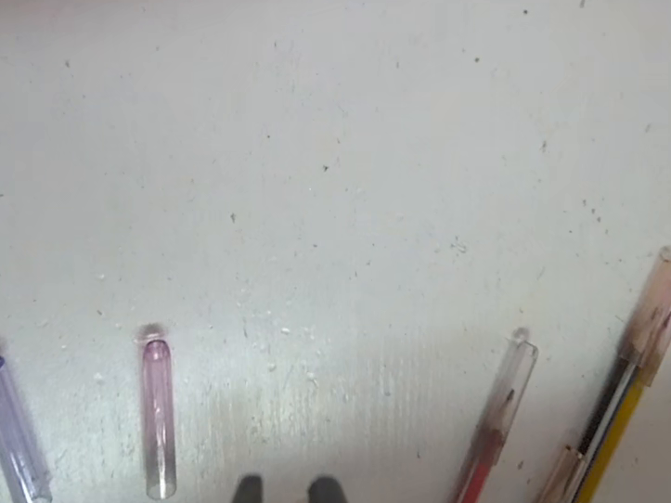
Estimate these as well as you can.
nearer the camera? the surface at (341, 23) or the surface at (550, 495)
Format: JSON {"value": "surface at (341, 23)"}
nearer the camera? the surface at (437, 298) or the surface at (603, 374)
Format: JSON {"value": "surface at (437, 298)"}
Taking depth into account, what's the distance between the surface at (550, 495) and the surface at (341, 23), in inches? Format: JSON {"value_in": 8.4}
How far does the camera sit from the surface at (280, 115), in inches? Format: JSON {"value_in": 8.0}
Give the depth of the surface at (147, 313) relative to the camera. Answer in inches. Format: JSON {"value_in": 7.8}
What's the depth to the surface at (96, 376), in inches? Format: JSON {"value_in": 7.8}
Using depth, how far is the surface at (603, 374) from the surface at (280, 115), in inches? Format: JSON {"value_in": 7.5}
